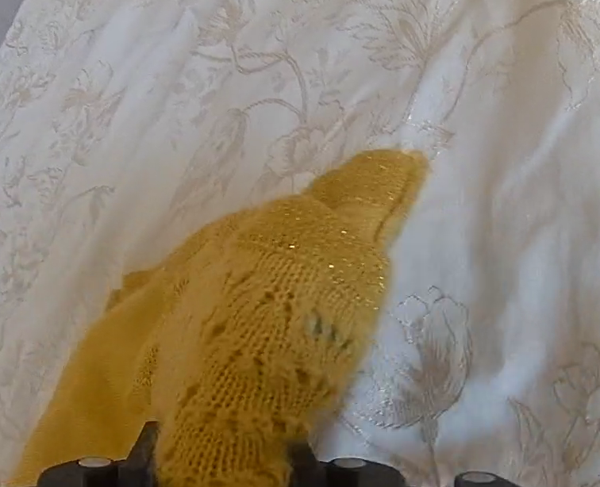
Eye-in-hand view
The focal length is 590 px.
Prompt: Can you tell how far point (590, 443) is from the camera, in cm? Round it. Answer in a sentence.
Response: The depth of point (590, 443) is 14 cm.

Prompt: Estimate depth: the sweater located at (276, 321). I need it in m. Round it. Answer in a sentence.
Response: The estimated depth of the sweater located at (276, 321) from the camera is 0.13 m.

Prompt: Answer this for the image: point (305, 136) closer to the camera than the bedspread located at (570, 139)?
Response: No.

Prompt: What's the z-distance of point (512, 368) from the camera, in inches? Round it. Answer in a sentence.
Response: In this image, the depth of point (512, 368) is roughly 6 in.

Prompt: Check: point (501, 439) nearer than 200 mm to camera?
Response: Yes.

